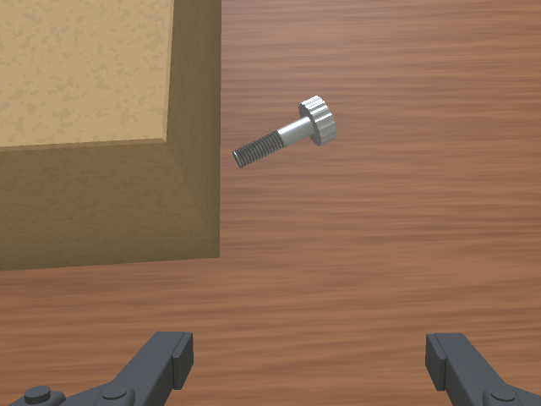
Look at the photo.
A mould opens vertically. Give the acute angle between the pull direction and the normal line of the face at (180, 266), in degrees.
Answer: 0 degrees.
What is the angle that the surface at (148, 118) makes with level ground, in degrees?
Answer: 0 degrees.
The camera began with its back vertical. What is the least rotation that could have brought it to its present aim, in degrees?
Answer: 65 degrees.
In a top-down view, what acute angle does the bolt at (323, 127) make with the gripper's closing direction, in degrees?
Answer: 30 degrees.
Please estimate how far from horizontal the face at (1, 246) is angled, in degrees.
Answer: 90 degrees.
